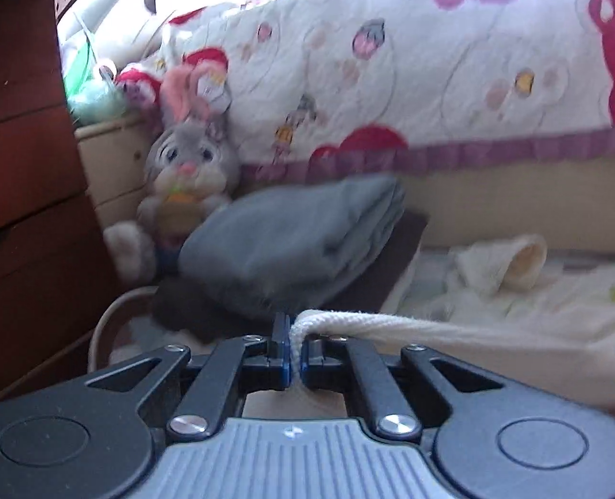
the folded grey garment seen at (287, 249) vs the surface at (212, 13) closest: the folded grey garment seen at (287, 249)
camera proximity the quilt seen at (430, 68) vs the grey plush rabbit seen at (187, 173): the quilt
the surface at (84, 219) depth: 17.1 inches
measured depth of the surface at (294, 279): 12.6 inches
depth excess of the surface at (191, 41) over the surface at (357, 17): 9.1 inches
camera-to-surface at (590, 291) distance: 15.6 inches
